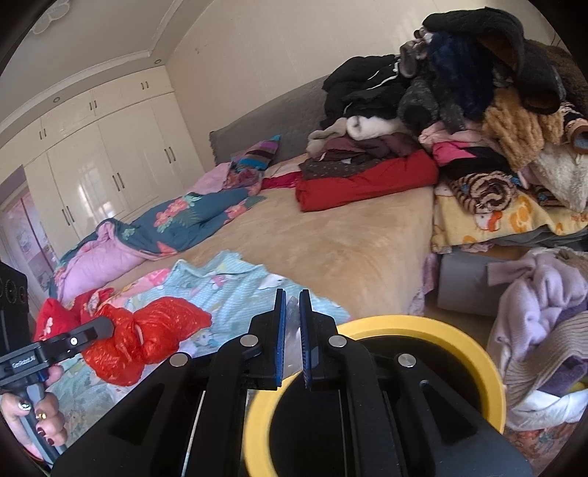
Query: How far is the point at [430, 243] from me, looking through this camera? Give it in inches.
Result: 25.6 in
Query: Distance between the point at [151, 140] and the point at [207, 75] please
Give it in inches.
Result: 45.1 in
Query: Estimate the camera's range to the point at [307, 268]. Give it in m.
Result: 0.493 m
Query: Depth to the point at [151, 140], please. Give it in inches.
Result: 93.3 in
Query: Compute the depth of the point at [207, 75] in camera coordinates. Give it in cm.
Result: 194.1 cm
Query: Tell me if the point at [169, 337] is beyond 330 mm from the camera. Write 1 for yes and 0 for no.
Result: 0
